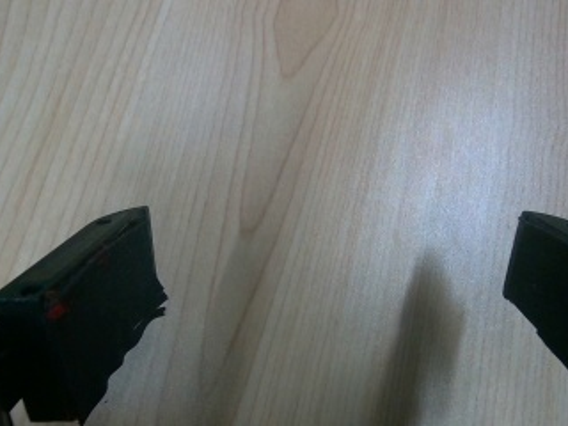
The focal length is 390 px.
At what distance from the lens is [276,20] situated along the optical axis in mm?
145

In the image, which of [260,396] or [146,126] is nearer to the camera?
[260,396]

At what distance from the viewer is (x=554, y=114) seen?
131 mm

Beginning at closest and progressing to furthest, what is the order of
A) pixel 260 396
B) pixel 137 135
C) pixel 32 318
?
pixel 32 318
pixel 260 396
pixel 137 135

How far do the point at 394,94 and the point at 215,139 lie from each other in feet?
0.213

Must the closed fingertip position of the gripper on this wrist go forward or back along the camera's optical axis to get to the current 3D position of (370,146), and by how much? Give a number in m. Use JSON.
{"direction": "forward", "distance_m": 0.018}

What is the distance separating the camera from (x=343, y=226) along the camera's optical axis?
0.124 metres

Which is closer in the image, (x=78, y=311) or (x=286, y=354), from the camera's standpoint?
(x=78, y=311)

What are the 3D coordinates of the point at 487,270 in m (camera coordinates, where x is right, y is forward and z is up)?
(0.064, 0.119, -0.018)

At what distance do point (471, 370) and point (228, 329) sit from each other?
0.241ft

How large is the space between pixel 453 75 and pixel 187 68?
0.096m

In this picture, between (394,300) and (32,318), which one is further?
(394,300)

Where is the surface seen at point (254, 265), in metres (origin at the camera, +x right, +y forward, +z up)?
(-0.009, 0.122, -0.017)

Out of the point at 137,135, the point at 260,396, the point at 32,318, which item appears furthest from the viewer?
the point at 137,135

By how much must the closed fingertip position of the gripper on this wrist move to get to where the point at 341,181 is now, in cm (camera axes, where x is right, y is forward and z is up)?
(0.6, 1.5, 1.7)

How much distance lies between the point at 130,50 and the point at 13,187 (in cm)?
6.4

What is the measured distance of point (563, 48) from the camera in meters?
0.137

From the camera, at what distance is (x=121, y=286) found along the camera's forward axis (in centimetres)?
7.6

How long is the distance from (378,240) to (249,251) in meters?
0.042

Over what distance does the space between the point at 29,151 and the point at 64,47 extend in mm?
43

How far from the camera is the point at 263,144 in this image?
0.132m

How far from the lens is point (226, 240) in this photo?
125mm

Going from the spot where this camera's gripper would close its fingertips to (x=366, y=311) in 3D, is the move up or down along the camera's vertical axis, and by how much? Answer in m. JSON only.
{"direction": "down", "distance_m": 0.024}

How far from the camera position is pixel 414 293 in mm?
118

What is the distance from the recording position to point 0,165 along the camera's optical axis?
135 mm

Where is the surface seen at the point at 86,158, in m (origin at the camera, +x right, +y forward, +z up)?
(-0.068, 0.134, 0.019)

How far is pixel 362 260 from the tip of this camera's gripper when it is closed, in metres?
0.017
